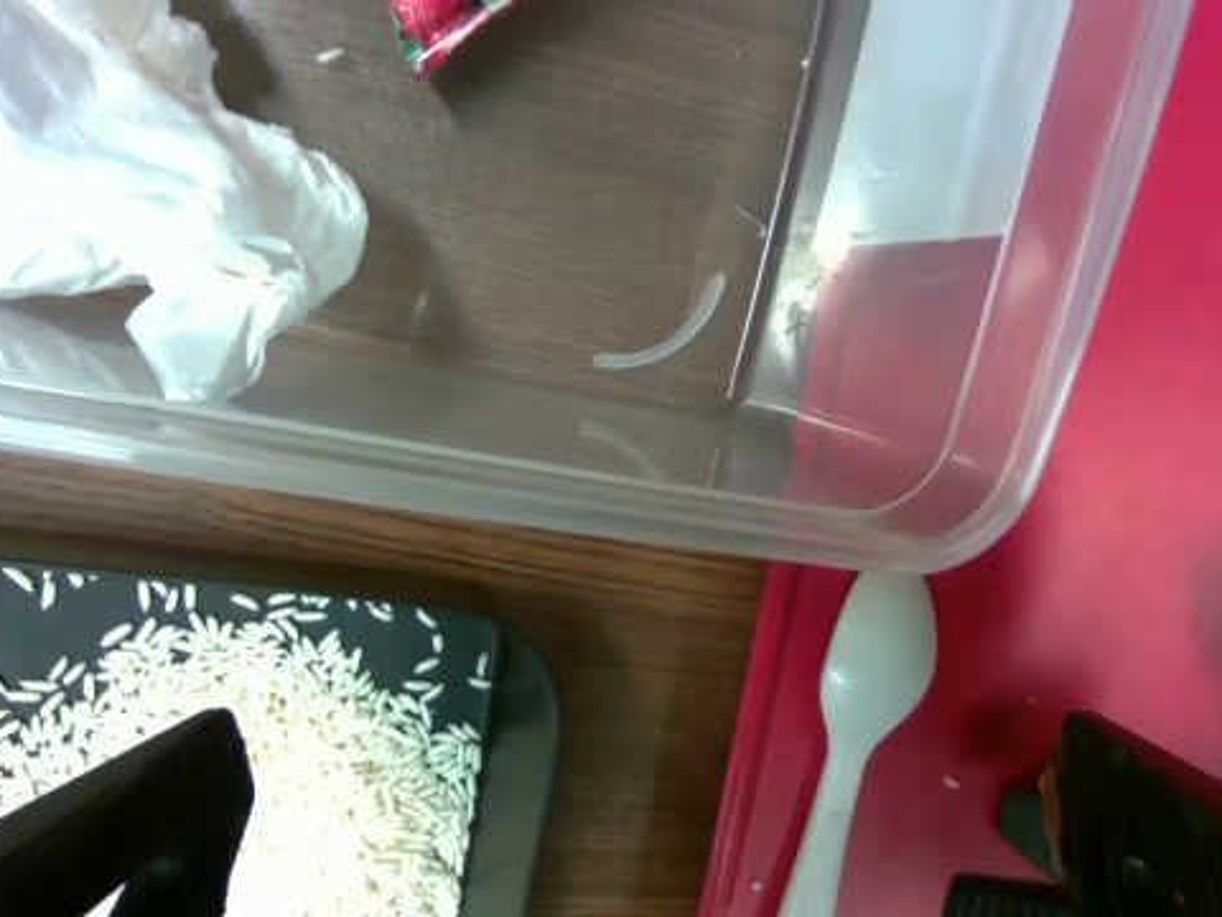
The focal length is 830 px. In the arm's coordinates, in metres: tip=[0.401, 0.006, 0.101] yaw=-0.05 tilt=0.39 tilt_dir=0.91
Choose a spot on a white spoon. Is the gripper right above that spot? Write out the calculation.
White spoon: at (884, 648)
Spot straight below the gripper: (547, 534)
Gap right in the picture ≈ 0.089 m
Gap up in the picture ≈ -0.034 m
Picture right, in the arm's axes = (cos(yaw), sin(yaw)) = (cos(-0.05), sin(-0.05)) = (0.999, -0.050)
Picture up, in the arm's axes = (-sin(yaw), cos(yaw)) = (0.050, 0.999)
Move = gap right × picture right + gap up × picture up = 0.089 × (0.999, -0.050) + (-0.034) × (0.050, 0.999) = (0.087, -0.038) m
New position = tip + move = (0.401, 0.006) + (0.087, -0.038) = (0.488, -0.032) m
Distance to move = √(0.087² + (-0.038)²) = 0.095 m
Lined up (within 0.02 m)? 0.095 ≥ 0.02, so no
